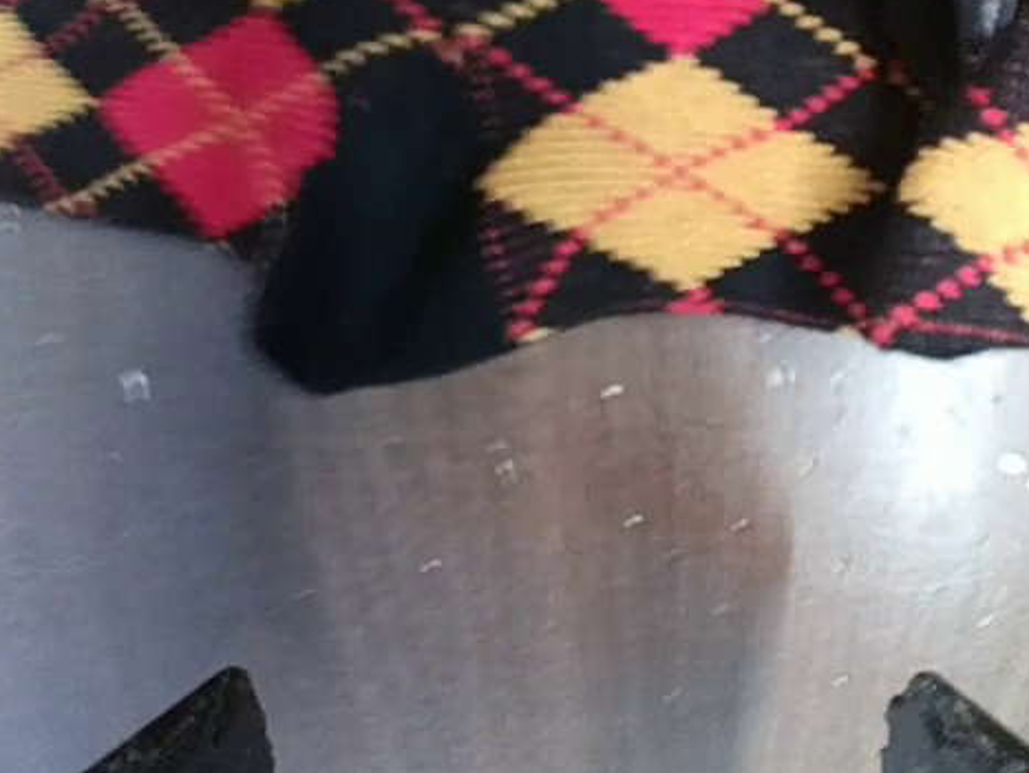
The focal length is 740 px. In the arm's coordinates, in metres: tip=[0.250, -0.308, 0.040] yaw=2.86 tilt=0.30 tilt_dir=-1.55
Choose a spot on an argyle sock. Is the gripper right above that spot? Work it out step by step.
Argyle sock: pixel (500, 82)
Where the gripper would land: (591, 622)
Error right in the picture ≈ -0.013 m
Error up in the picture ≈ 0.089 m
Picture right, in the arm's axes = (cos(yaw), sin(yaw)) = (cos(2.86), sin(2.86)) = (-0.961, 0.278)
Picture up, in the arm's axes = (-sin(yaw), cos(yaw)) = (-0.278, -0.961)
Move = error right * picture right + error up * picture up = -0.013 * (-0.961, 0.278) + 0.089 * (-0.278, -0.961) = (-0.012, -0.089) m
New position = tip + move = (0.250, -0.308) + (-0.012, -0.089) = (0.238, -0.397) m
Length of the move = sqrt((-0.012)^2 + (-0.089)^2) = 0.090 m
Lined up (within 0.02 m)? 0.090 >= 0.02, so no
